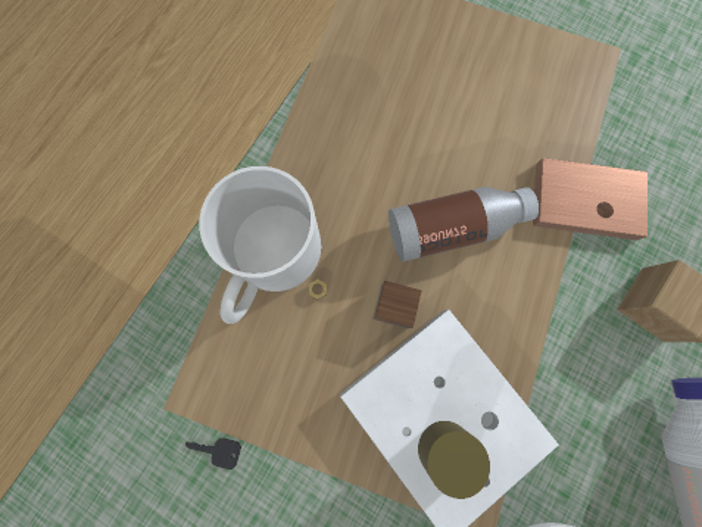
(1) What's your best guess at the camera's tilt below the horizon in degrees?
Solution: About 80°
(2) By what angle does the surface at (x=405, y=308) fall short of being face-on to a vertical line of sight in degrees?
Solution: About 0°
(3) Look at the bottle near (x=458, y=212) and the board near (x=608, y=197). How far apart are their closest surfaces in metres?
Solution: About 0.009m
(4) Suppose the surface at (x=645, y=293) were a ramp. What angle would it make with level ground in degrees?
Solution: About 90°
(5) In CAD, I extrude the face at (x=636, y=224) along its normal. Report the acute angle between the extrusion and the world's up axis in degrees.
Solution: About 0°
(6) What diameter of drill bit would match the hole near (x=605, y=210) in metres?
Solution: About 0.016m
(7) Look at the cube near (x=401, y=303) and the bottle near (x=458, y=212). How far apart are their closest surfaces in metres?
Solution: About 0.022m
